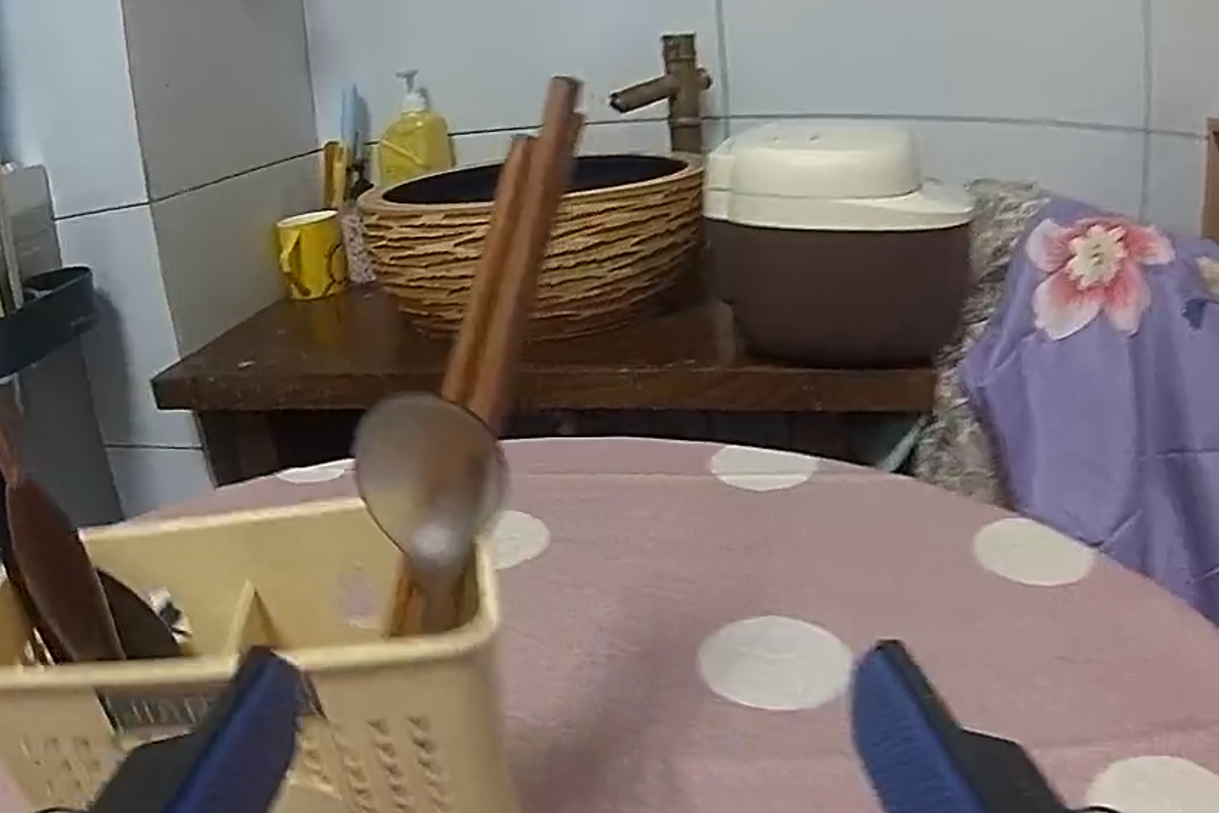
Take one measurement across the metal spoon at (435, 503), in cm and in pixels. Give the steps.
True size ≈ 3.2 cm
Opposite edges: (382, 529), (506, 470)
Size in the image = √((506 − 382)² + (529 − 470)²) = 137 px
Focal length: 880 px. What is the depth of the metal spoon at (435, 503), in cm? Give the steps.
Depth = focal length × true size ÷ size in the image = 880 × 3.2 ÷ 137 = 20.6 cm
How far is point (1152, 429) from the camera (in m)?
0.61
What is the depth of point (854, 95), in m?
1.05
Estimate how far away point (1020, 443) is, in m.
0.66
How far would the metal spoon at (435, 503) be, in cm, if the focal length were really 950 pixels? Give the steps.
Depth = focal length × true size ÷ size in the image = 950 × 3.2 ÷ 137 = 22.2 cm
